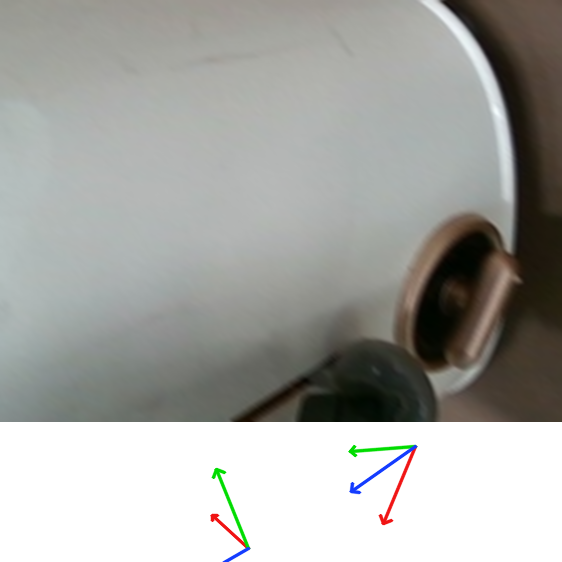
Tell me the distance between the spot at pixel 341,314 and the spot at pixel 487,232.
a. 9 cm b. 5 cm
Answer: b.
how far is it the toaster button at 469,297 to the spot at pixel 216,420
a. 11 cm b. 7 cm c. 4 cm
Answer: b.
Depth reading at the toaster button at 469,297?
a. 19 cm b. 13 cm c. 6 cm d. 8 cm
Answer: a.
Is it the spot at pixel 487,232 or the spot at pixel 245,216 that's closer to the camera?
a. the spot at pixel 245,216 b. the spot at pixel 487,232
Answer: a.
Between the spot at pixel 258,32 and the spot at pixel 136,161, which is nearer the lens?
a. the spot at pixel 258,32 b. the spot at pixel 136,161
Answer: b.
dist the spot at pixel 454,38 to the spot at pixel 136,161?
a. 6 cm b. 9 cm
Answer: b.
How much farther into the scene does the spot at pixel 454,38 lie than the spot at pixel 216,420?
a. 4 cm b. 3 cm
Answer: a.
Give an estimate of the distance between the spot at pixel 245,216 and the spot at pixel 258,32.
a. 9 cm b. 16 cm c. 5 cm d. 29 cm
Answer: c.
